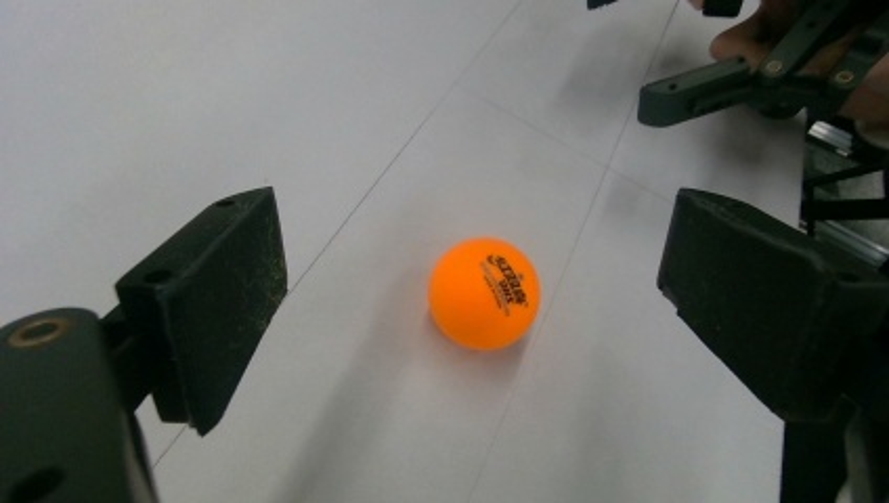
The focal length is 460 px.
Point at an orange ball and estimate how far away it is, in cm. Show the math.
Position in the image: (483, 283)
Edge pixels: (428, 293), (539, 293)
Apparent size = 539 - 428 = 111 px
True size: about 3.8 cm
Distance from the camera = focal length * true size / apparent size = 460 * 3.8 / 111 = 15.7 cm
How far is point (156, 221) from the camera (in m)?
0.17
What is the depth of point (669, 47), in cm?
30.7
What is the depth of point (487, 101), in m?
0.24
